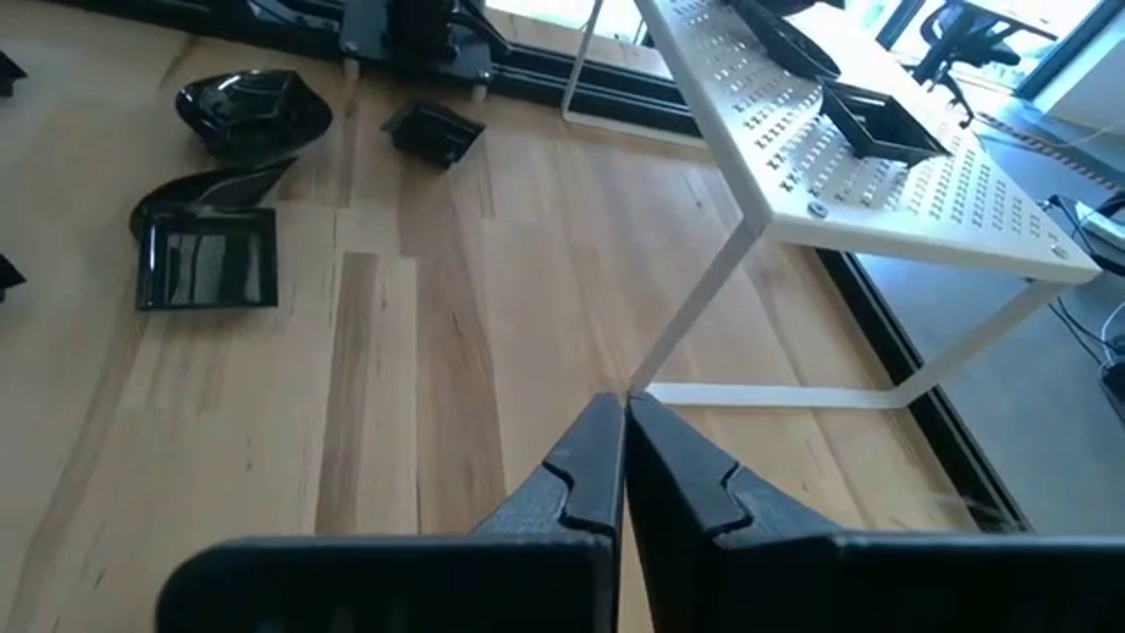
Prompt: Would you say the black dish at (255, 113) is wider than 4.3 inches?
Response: no

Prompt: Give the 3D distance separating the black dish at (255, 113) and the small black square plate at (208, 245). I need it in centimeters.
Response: Around 11.8 centimeters.

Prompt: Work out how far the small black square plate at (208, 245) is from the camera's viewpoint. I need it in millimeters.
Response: The depth is 306 millimeters.

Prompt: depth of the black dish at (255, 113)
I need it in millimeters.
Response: 374 millimeters or so.

